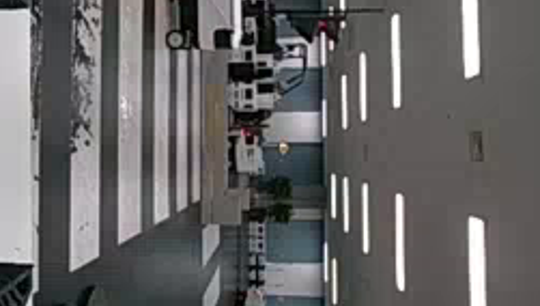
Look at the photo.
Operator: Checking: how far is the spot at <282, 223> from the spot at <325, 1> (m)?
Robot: 5.883
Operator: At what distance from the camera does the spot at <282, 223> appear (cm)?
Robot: 1290.9
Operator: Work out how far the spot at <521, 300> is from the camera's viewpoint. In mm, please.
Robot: 3402
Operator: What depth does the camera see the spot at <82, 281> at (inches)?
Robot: 97.8
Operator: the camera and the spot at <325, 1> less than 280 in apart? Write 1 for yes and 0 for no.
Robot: 0
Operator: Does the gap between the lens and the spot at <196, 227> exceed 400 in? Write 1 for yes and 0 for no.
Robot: 0
